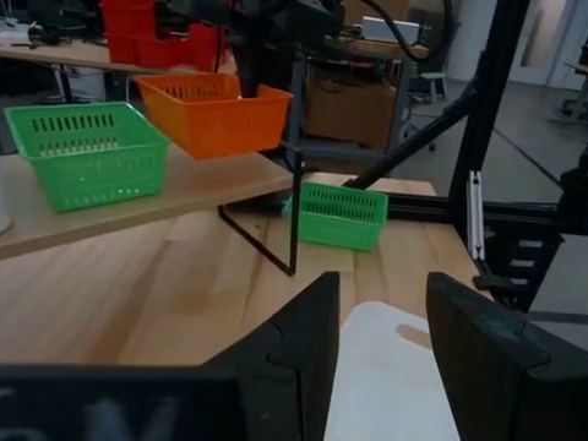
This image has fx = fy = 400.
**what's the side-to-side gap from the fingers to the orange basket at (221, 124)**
Left by 12.9 cm.

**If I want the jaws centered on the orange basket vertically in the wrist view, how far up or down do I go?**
Up by 1.9 cm.

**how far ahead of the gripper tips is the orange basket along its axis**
26.5 cm.

